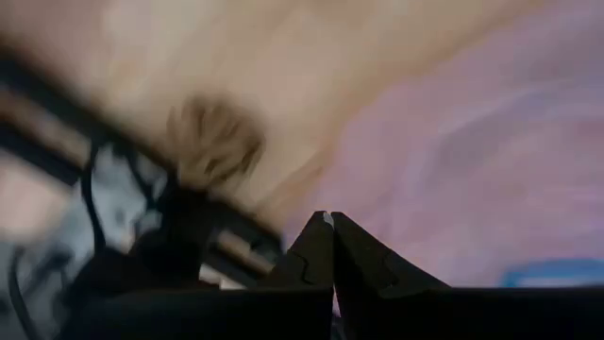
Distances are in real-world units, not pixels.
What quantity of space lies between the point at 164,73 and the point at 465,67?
0.723ft

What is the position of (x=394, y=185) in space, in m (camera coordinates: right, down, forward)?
(0.077, 0.010, 0.259)

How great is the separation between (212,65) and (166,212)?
0.115m

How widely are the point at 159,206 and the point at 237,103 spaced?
0.329 feet

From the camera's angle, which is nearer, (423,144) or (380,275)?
(380,275)

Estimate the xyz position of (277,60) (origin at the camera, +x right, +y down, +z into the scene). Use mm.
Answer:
(-20, -82, 224)

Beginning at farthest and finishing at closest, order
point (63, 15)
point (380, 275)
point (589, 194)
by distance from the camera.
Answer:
1. point (589, 194)
2. point (63, 15)
3. point (380, 275)

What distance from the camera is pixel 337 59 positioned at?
225 millimetres

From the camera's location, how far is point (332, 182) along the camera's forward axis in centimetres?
24.8

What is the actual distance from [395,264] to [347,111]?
0.194 m

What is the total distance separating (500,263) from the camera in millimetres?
296

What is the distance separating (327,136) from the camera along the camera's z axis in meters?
0.253

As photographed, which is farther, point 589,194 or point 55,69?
point 589,194

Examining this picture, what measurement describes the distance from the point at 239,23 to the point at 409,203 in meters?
0.197

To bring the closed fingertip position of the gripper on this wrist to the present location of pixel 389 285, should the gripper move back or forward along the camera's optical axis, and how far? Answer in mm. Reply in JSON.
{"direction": "back", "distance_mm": 52}

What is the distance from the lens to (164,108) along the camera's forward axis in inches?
9.45

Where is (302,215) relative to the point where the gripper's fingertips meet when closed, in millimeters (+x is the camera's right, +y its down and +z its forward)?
(-12, 17, 153)

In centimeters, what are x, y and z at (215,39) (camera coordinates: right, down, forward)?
(-6.3, -9.5, 21.5)

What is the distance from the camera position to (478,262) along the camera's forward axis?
29.4cm

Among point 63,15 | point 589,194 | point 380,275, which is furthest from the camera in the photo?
point 589,194

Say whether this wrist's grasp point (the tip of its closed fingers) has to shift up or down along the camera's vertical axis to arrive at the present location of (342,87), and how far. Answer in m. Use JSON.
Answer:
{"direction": "up", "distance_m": 0.085}

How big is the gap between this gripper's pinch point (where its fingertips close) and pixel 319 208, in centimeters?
15.0

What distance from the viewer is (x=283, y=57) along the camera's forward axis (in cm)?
22.3

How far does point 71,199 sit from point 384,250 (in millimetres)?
291

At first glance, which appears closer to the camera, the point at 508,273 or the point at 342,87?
the point at 342,87

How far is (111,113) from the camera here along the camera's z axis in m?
0.241

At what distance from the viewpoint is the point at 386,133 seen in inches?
9.19
